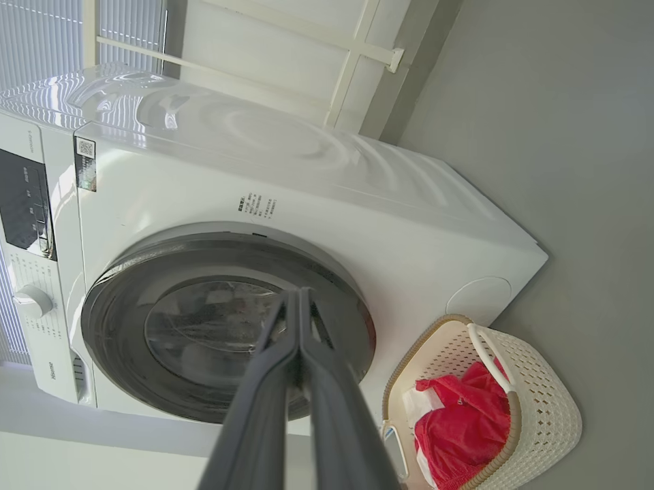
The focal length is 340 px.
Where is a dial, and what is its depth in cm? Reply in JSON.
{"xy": [30, 299], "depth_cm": 51.1}
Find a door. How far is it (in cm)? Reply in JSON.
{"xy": [125, 306], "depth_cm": 47.7}
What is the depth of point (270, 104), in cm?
115.6
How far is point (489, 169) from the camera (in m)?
0.656
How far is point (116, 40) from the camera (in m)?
1.051
